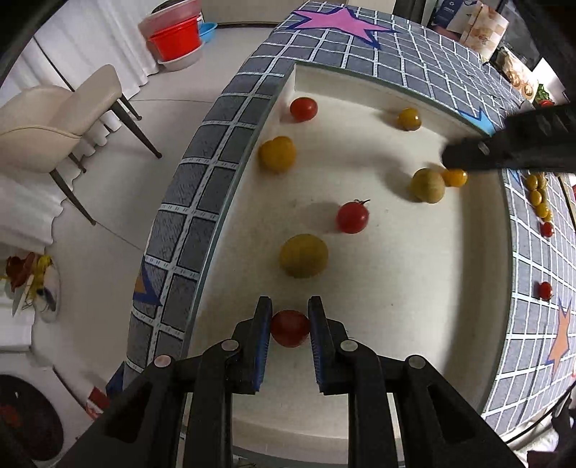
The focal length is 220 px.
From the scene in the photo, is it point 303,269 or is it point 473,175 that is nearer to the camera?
point 303,269

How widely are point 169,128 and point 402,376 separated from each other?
1.164m

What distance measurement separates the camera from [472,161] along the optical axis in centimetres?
9.3

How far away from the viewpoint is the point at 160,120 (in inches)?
33.85

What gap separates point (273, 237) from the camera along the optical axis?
144mm

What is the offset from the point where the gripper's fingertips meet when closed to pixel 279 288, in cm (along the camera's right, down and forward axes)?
(-0.6, -0.8, 0.5)

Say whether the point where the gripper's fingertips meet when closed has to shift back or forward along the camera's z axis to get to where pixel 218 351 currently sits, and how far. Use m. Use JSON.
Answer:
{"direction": "back", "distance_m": 0.058}

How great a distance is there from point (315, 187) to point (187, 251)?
10.1cm

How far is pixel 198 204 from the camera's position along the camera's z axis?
0.499 ft

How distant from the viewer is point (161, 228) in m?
0.150

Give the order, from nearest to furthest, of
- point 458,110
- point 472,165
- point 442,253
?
1. point 472,165
2. point 442,253
3. point 458,110

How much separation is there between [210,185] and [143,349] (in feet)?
0.445

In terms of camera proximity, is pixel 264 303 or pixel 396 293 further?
pixel 396 293

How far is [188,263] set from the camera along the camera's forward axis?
0.467ft

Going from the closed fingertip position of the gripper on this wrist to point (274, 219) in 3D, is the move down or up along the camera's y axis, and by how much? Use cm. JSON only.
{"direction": "up", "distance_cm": 5.2}

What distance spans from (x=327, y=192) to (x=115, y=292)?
3.060 ft

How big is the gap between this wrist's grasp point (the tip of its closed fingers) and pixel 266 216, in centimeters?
5.8

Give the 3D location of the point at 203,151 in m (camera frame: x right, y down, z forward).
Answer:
(-0.072, -0.079, 0.163)

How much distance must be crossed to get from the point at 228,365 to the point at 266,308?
0.136 feet

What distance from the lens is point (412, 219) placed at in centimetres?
14.7

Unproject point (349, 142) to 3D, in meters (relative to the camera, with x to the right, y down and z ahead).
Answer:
(0.048, -0.084, 0.163)

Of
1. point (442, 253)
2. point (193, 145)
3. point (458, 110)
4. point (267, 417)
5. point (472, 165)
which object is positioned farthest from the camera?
point (458, 110)

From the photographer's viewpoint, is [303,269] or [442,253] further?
[442,253]

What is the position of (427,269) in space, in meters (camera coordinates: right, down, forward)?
(0.099, 0.017, 0.138)

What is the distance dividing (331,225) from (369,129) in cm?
10.2

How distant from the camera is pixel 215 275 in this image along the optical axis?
13.5cm

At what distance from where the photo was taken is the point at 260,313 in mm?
102
